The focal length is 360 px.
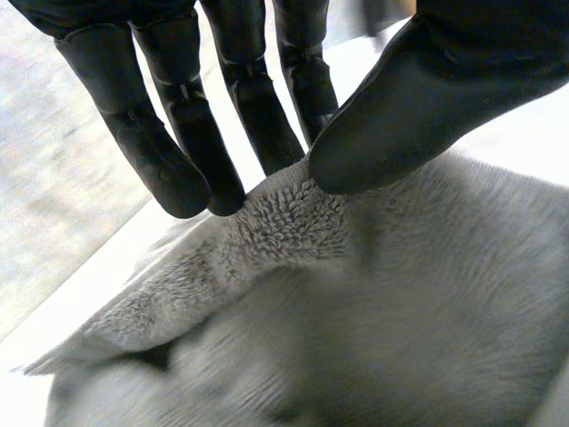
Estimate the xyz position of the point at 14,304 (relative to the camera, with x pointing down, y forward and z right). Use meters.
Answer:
(0.137, 0.531, -0.405)

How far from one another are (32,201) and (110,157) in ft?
0.445

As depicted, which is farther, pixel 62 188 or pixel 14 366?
pixel 62 188

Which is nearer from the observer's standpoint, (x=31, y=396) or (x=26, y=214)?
(x=31, y=396)

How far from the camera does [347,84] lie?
0.533 meters

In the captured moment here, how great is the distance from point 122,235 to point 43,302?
0.154 metres

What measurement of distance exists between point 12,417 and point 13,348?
0.157 meters

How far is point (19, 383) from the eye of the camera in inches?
15.77

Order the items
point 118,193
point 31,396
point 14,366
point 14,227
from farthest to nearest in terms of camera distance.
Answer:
point 118,193 > point 14,227 > point 14,366 > point 31,396

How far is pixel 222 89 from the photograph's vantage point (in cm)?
75.2

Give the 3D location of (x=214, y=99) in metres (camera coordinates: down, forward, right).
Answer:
(-0.236, 0.741, -0.146)

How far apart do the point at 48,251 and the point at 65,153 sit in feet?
0.514

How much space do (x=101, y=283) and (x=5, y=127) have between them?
271mm

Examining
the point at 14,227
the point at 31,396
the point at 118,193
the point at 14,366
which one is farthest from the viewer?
the point at 118,193

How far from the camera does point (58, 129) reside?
561mm

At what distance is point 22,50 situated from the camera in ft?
1.732

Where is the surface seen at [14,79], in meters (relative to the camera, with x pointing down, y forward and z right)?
(-0.197, 0.523, -0.396)

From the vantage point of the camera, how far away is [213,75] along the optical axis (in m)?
0.738

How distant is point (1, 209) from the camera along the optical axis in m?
0.518

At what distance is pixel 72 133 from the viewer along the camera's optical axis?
57.4cm

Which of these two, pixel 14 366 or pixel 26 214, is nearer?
pixel 14 366

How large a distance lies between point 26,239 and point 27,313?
11.5cm

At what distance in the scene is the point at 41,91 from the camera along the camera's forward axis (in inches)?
21.44
